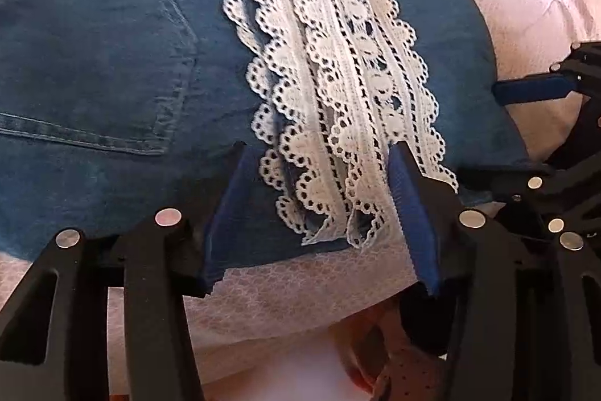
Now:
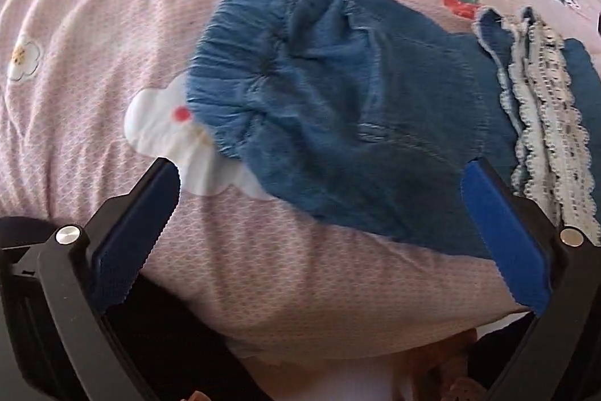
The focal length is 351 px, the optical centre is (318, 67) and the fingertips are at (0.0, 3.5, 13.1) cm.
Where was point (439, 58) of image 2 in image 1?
out of view
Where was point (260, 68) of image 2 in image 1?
out of view
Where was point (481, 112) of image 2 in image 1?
[174, 36]
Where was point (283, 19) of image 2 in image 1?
out of view
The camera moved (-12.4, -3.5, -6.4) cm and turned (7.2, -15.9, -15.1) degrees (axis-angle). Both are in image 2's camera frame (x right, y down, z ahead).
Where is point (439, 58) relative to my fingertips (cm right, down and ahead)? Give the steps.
Same point in image 1: out of view, so can't triangulate
Depth ~ 22.3 cm
Right of the camera ~ 8.0 cm
Down from the camera ~ -0.6 cm
Offset = (right, down, depth) - fingertips = (8.0, -0.6, 22.3) - (0.0, 3.5, 13.1) = (8.0, -4.1, 9.2) cm
Is that point where the fingertips would close? no
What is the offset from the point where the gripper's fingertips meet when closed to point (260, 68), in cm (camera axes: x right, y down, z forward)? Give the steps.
Same point in image 1: out of view, so can't triangulate
Depth ~ 16.1 cm
Right of the camera = (x - centre x) * depth / focal length = (260 - 318) * 16.1 / 351 = -2.7 cm
Down from the camera = (y - centre y) * depth / focal length = (68 - 67) * 16.1 / 351 = 0.0 cm
Offset = (right, down, depth) - fingertips = (-2.7, 0.0, 16.1) - (0.0, 3.5, 13.1) = (-2.7, -3.5, 3.0) cm
Is that point where the fingertips would close? no
